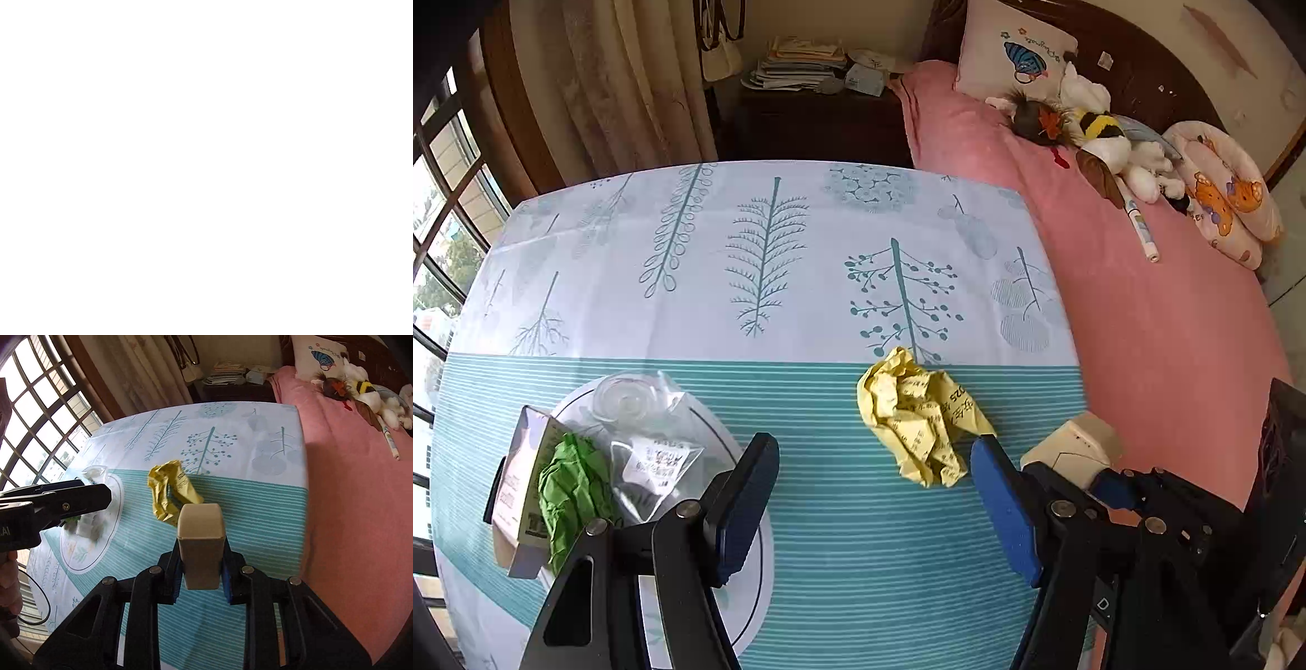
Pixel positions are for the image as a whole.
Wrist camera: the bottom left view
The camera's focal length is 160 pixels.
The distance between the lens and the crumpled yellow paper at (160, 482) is 16cm.
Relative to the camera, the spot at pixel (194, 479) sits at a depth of 21cm.
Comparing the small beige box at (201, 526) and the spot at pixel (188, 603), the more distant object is the spot at pixel (188, 603).
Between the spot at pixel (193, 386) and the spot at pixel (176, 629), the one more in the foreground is the spot at pixel (176, 629).
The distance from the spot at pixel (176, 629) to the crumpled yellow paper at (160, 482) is 15cm.
